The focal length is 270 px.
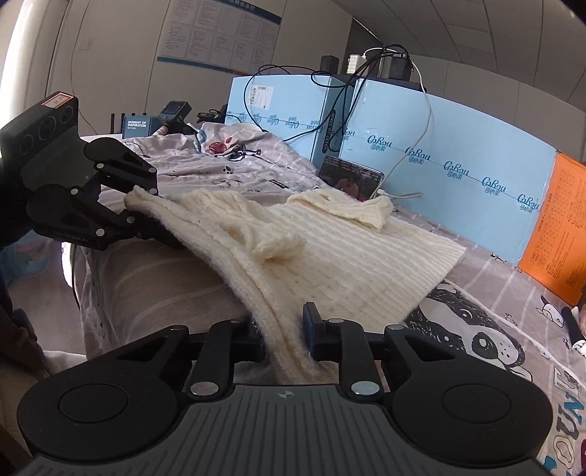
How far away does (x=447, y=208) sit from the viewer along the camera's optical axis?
48.4cm

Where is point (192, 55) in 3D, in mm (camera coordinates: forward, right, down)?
(1784, -757, -1558)

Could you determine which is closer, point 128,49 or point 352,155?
point 352,155

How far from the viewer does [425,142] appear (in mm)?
478

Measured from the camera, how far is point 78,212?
177 mm

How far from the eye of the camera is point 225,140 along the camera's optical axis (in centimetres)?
69.4

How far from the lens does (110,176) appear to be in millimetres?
214

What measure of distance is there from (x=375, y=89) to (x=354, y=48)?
11.172 ft

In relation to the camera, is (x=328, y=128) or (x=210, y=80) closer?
(x=328, y=128)

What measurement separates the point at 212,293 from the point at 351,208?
0.24m

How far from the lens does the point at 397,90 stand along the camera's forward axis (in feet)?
1.56

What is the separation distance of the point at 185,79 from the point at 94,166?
2.19m

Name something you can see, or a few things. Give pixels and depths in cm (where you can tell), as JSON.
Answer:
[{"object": "sweater", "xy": [330, 256]}, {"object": "orange board", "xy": [564, 227]}, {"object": "phone", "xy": [352, 179], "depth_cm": 55.6}]

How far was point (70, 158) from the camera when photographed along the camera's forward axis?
0.641ft

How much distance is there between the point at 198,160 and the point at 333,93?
365 mm

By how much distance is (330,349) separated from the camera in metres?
0.09

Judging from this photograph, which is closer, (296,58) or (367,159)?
(367,159)

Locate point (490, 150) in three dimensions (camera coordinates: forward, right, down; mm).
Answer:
(401, 403, -184)
